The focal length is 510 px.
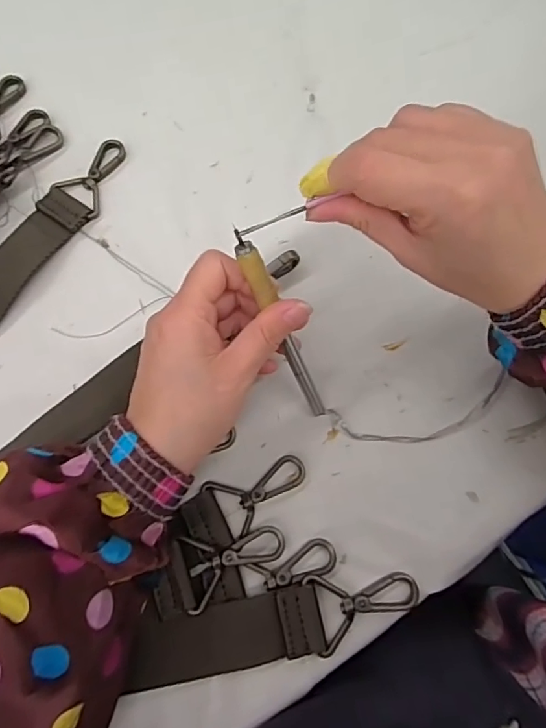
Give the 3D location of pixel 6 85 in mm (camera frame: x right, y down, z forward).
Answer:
(-211, -221, 376)

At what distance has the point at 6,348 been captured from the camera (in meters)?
0.338

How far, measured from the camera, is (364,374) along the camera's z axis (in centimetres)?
33.6

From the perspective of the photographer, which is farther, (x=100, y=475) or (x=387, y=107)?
(x=387, y=107)

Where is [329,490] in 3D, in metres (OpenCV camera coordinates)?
(0.034, 0.074, 0.321)

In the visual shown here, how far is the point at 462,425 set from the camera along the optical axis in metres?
0.324

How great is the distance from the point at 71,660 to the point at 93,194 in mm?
286

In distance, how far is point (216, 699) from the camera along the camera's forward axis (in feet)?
0.960

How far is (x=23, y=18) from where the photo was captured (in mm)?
398

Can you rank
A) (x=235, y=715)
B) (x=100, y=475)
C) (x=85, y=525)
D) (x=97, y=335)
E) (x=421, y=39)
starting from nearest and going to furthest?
(x=85, y=525) → (x=100, y=475) → (x=235, y=715) → (x=97, y=335) → (x=421, y=39)

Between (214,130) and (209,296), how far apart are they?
0.190m

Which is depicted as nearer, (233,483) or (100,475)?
(100,475)

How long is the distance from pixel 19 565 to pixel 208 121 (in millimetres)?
322

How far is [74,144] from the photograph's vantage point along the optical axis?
370mm

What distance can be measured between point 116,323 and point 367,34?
307mm

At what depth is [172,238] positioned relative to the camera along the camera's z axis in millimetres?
357

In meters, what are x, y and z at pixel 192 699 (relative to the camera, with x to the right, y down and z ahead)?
(-0.045, 0.179, 0.292)

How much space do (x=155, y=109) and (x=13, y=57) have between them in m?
0.125

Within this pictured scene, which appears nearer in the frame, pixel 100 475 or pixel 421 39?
pixel 100 475

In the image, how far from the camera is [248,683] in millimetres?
294

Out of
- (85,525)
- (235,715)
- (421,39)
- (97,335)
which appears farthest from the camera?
(421,39)

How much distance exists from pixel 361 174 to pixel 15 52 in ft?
1.159

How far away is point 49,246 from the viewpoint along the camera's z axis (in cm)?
34.7
